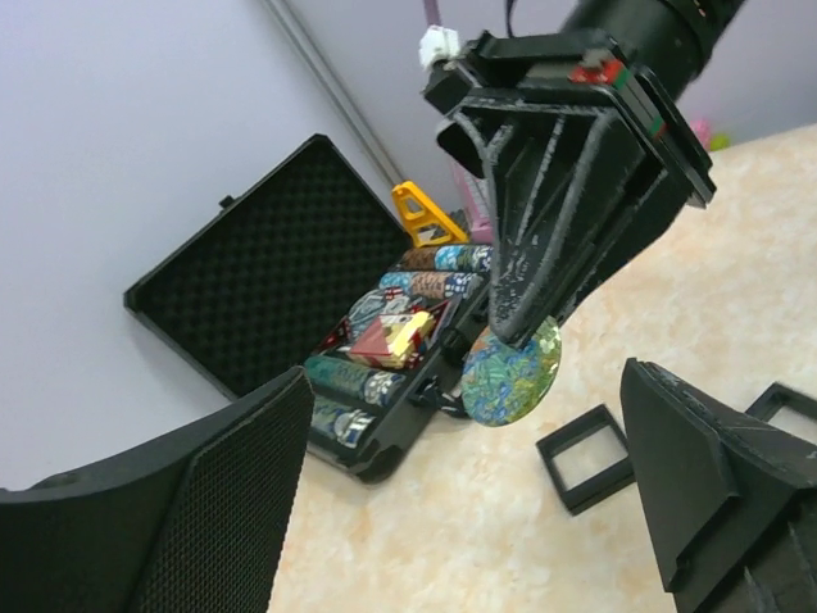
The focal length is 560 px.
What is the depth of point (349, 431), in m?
0.557
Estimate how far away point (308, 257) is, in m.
0.731
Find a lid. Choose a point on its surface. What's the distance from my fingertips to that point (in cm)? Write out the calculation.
Where the fingertips would meet: pixel (473, 377), depth ~ 14.9 cm
Lid: pixel (254, 289), depth ~ 68.7 cm
Forward = object depth - fingertip depth = 68.7 - 14.9 = 53.8 cm
Right of the fingertips ~ -27.2 cm
Down from the fingertips ~ -3.9 cm
Straight-line distance = sqrt(forward**2 + right**2 + down**2) = sqrt(53.8**2 + (-27.2)**2 + (-3.9)**2) = 60.4 cm
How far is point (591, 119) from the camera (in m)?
0.180
